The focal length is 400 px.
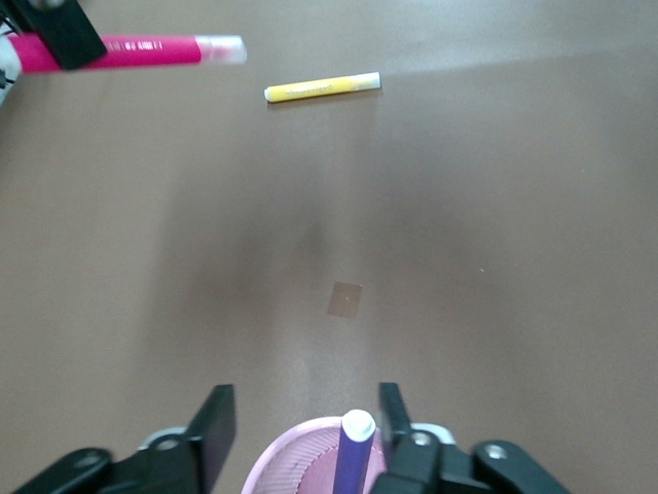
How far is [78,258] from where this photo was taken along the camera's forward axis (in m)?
0.390

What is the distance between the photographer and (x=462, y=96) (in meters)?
0.432

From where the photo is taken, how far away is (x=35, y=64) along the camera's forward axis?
8.34 inches

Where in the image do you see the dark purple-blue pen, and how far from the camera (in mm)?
(354, 458), 141 mm

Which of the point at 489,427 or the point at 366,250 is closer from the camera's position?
the point at 489,427

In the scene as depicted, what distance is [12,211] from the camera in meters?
0.433

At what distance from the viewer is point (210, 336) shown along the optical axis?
1.089ft

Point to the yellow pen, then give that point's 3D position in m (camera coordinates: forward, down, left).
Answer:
[322,87], at (0.453, -0.186, 0.011)

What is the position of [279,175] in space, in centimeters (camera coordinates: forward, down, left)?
(40.9, -7.8, 5.4)

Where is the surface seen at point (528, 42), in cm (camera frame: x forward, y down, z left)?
(46.3, -24.5, -23.1)

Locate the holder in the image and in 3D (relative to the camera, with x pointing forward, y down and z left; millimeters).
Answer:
(293, 470), at (221, 122, 22)

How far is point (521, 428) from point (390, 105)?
33.5 cm

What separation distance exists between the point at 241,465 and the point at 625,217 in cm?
36.4

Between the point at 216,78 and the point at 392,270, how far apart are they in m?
0.349

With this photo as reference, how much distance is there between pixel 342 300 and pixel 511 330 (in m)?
0.132

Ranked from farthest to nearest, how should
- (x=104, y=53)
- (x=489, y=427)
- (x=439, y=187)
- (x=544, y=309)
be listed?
1. (x=439, y=187)
2. (x=544, y=309)
3. (x=489, y=427)
4. (x=104, y=53)

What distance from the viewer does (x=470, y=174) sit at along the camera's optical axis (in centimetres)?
37.8

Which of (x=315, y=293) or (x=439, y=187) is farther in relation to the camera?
(x=439, y=187)

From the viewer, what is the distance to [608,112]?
0.394m

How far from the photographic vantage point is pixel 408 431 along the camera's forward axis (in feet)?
0.390
